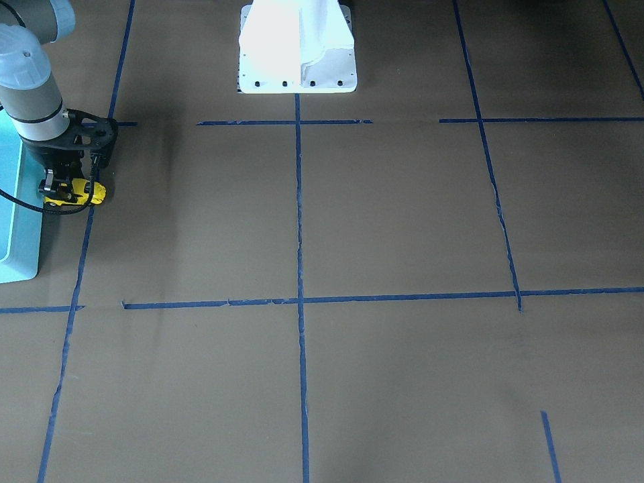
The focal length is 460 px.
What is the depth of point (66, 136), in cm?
71.5
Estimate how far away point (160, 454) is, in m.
0.724
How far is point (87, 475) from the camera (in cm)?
70.4
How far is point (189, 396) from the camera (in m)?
0.760
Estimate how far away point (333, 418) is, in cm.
75.1
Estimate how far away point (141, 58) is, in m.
1.051
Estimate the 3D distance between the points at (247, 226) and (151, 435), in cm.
39.1
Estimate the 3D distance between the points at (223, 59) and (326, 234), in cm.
50.1
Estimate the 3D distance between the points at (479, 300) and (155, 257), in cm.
59.9
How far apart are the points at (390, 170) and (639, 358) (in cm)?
56.8
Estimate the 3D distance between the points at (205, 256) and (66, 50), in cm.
63.0
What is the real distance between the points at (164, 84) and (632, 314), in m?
1.053
